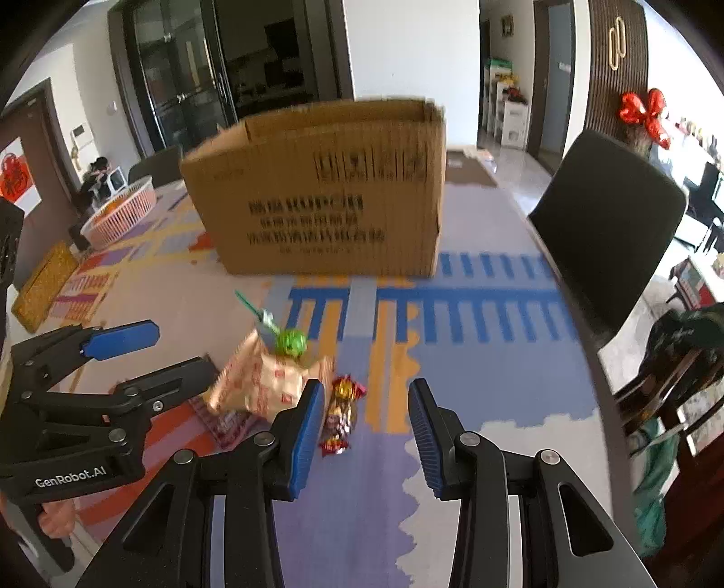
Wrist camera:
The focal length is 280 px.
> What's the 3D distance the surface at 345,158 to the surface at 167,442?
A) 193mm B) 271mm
B)
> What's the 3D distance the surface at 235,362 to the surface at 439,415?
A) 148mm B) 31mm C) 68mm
A)
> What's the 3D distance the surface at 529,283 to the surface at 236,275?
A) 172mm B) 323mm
B)
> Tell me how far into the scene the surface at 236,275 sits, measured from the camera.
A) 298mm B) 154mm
A)
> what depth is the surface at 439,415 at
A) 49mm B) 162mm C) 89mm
C)
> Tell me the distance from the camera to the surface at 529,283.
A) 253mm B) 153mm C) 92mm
A)
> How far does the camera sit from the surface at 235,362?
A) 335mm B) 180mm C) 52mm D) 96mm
B)
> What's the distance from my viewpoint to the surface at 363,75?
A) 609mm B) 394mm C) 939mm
C)
